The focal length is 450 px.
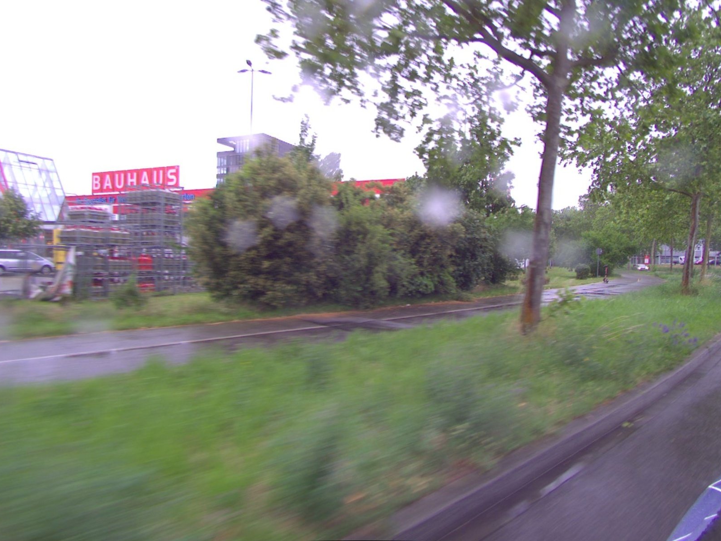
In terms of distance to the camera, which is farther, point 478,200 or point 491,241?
point 478,200

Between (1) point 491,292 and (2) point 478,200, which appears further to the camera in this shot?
(2) point 478,200

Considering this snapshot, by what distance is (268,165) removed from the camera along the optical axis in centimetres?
1199

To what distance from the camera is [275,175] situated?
1171 cm

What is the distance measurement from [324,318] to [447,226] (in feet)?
21.3

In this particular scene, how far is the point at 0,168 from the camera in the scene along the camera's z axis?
60.9 meters

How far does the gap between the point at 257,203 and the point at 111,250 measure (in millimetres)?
7938

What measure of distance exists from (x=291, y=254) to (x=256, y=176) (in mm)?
2067

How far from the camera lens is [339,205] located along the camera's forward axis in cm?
1676

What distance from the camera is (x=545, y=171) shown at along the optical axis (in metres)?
7.06

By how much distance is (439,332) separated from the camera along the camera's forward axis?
24.8ft

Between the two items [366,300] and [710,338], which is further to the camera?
[366,300]

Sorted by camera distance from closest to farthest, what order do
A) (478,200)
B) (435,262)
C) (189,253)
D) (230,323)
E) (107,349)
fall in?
(107,349) → (230,323) → (189,253) → (435,262) → (478,200)

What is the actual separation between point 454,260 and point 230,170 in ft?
32.4

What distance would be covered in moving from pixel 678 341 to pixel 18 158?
79665 millimetres

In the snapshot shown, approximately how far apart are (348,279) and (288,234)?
2592 millimetres

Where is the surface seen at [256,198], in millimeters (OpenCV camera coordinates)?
(-2634, -1759, 11330)

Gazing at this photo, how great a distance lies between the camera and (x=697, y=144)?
1639 centimetres

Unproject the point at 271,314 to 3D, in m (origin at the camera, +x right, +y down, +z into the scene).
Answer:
(-2.16, 1.02, 10.92)

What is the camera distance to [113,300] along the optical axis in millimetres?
10541

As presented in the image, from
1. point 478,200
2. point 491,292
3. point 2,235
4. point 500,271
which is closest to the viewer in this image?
point 491,292

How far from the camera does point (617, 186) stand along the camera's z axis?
18.4 metres

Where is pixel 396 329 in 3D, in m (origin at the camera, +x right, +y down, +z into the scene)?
(0.65, 1.01, 8.00)
